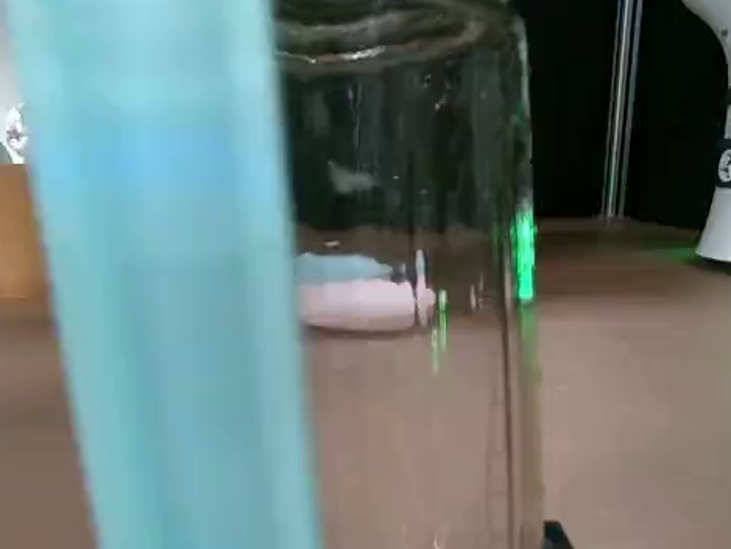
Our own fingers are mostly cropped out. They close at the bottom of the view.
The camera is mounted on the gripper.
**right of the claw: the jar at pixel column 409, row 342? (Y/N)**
Y

